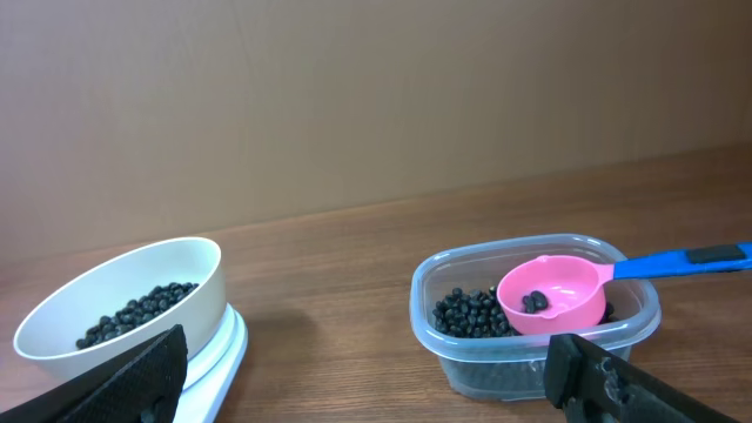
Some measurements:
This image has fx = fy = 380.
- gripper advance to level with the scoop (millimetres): 181
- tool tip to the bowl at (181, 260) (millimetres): 377
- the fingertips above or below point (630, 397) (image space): above
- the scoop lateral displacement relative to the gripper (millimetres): right: 156
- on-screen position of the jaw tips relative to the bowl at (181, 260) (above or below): below
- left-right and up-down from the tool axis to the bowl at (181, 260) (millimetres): left: 208, then down: 148
